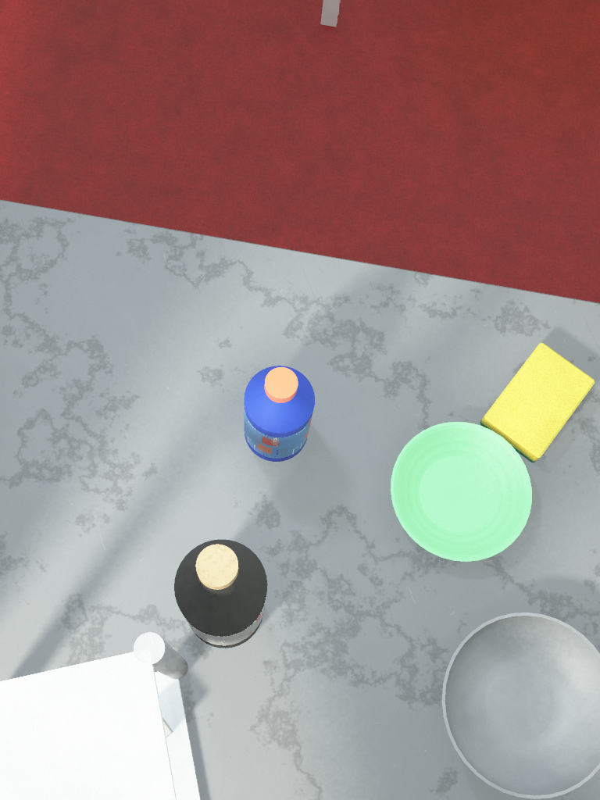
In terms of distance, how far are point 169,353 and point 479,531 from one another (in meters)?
0.375

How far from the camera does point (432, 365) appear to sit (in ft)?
3.554

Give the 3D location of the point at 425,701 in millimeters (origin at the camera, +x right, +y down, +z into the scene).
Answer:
(122, 294, 977)

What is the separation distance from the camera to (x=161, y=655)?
69.5cm

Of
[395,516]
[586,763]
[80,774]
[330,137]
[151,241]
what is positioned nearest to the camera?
[80,774]

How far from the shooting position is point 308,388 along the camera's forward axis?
37.15 inches

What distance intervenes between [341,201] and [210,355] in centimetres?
114.3

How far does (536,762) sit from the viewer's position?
0.956m

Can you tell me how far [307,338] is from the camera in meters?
1.085

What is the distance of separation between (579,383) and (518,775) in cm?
39.9

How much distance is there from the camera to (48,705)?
681 mm

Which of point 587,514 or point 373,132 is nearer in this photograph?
point 587,514

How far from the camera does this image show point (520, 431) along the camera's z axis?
1.040 metres

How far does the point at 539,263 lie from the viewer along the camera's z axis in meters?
2.118

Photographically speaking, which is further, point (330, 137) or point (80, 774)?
point (330, 137)

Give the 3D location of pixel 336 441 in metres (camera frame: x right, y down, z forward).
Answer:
(0.038, 0.044, 1.052)

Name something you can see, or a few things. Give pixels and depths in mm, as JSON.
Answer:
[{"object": "bottle", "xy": [222, 592], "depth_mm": 739}]

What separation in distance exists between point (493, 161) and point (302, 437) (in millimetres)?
1383
